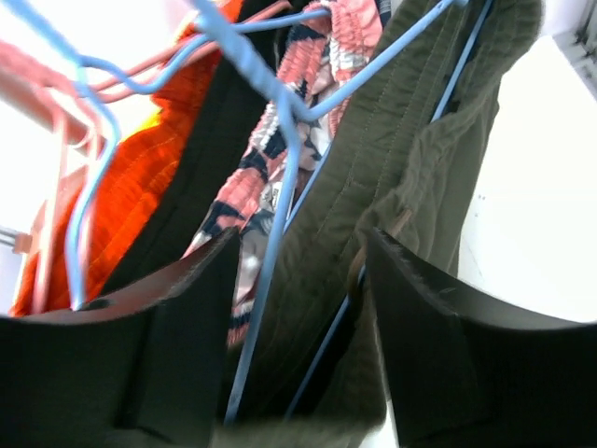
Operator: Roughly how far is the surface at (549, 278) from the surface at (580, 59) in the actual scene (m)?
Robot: About 0.348 m.
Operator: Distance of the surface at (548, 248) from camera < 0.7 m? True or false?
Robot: true
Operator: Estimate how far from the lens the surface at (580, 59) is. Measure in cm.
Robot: I'd say 54.5 cm.
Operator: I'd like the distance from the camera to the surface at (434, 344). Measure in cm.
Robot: Depth: 7.6 cm.
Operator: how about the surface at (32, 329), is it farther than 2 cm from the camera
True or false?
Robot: true
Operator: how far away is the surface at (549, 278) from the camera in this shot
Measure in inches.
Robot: 17.6 in.
